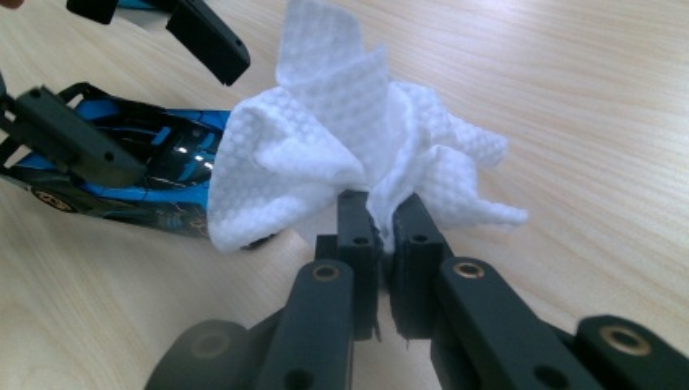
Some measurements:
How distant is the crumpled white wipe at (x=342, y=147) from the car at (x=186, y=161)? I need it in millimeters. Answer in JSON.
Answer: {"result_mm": 100}
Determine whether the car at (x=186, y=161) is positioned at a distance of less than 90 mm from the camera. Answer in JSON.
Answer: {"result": false}
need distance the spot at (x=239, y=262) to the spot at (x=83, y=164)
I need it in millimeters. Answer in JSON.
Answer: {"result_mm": 70}
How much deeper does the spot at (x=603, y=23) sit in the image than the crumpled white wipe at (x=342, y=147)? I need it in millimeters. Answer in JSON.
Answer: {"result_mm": 145}
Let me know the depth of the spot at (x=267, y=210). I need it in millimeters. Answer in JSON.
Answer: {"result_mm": 98}
